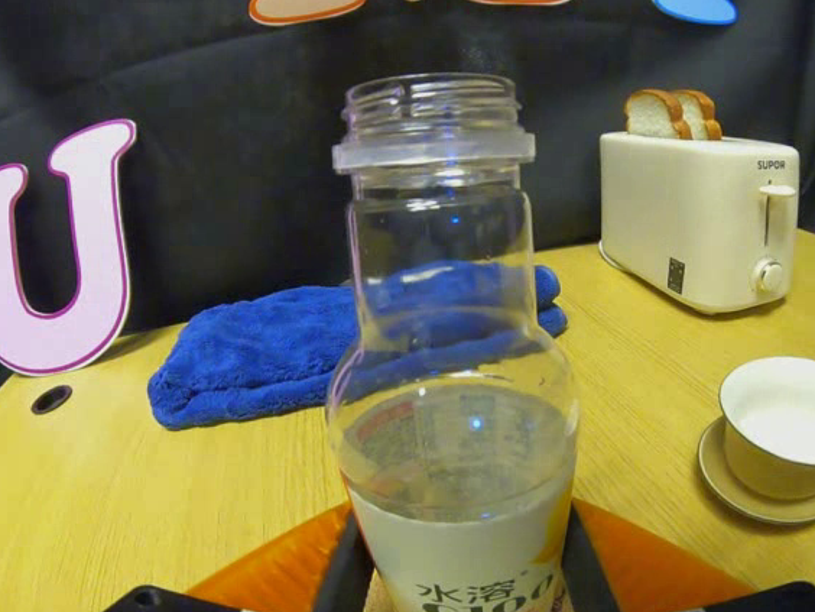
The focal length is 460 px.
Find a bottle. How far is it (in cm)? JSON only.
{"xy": [453, 402], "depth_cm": 8.7}
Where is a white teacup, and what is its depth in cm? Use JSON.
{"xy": [807, 417], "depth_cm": 17.1}
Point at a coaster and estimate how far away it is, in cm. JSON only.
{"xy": [781, 511], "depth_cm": 15.4}
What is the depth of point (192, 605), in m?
0.062
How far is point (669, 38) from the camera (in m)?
0.447
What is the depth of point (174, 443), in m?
0.255
